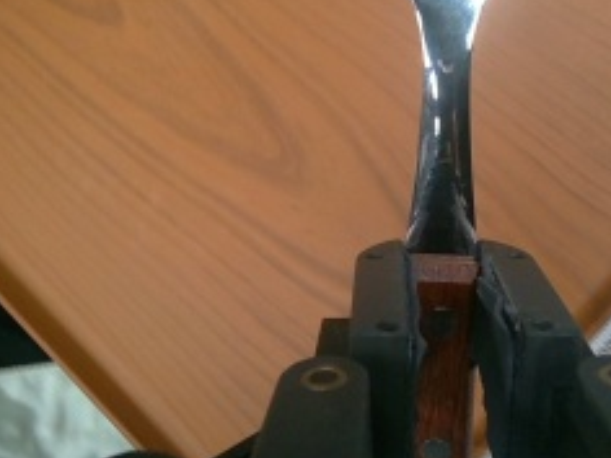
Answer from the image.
Operator: Point (x=177, y=366) and point (x=125, y=216): distance? Measure in cm.
Robot: 6.6 cm
Operator: The wooden tray at (x=169, y=125) and point (x=255, y=358): distance? Measure in cm.
Robot: 10.2 cm
Operator: Point (x=1, y=91) and the handle at (x=441, y=381): distance? Measure in cm.
Robot: 25.3 cm
Operator: Point (x=596, y=446) and point (x=185, y=335): distance? Measure in cm.
Robot: 19.5 cm
Operator: With the handle at (x=441, y=381) as zero, what's the depth of the wooden tray at (x=169, y=125)? Measure in cm.
Robot: 15.4 cm
